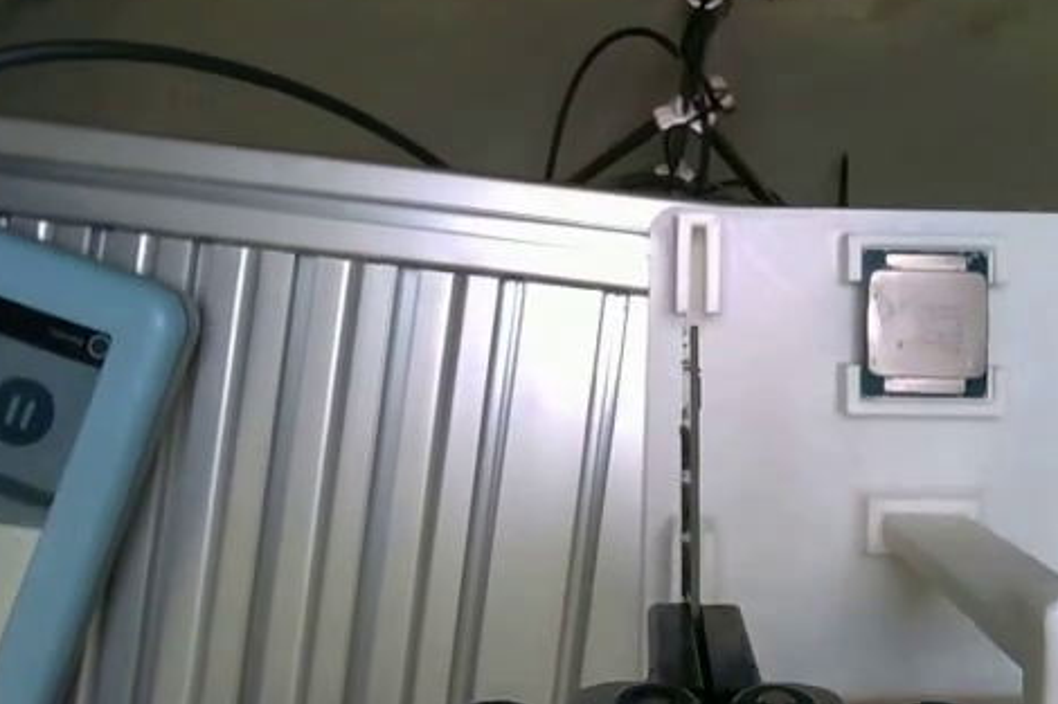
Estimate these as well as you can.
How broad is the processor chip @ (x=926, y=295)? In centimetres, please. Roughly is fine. 4 centimeters, roughly.
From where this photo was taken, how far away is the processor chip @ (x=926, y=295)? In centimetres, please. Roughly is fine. Estimated at 31 centimeters.
